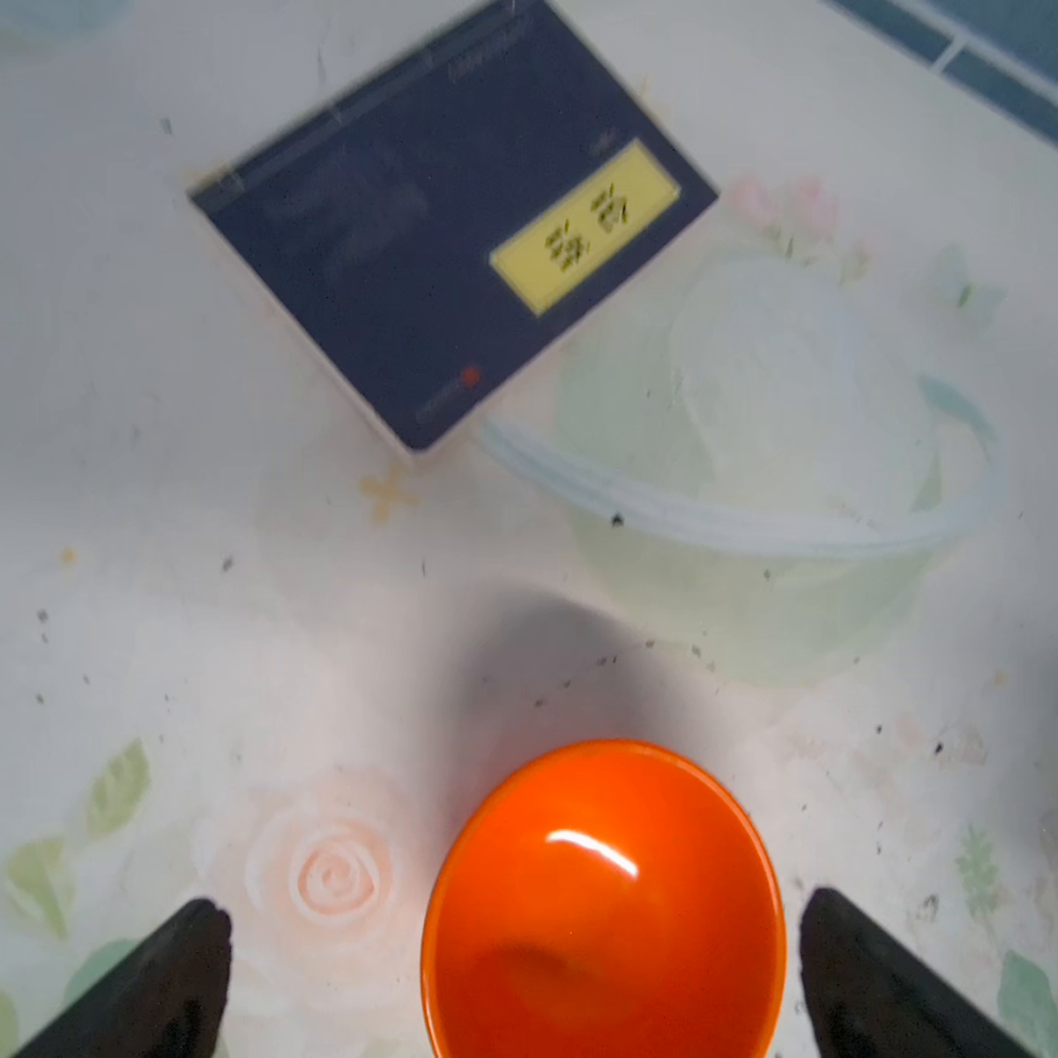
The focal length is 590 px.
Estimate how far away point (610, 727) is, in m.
0.24
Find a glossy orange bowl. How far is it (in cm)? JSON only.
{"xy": [603, 923], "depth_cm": 21.1}
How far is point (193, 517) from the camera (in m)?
0.21
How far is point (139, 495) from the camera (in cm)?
21.2
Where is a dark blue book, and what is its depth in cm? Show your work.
Location: (456, 207)
Endpoints: (360, 86), (566, 328)
Apparent size = √((566 − 360)² + (328 − 86)²) = 318 px
Real size ≈ 12.9 cm
Distance from the camera = focal length × real size ÷ apparent size = 590 × 12.9 ÷ 318 = 23.9 cm
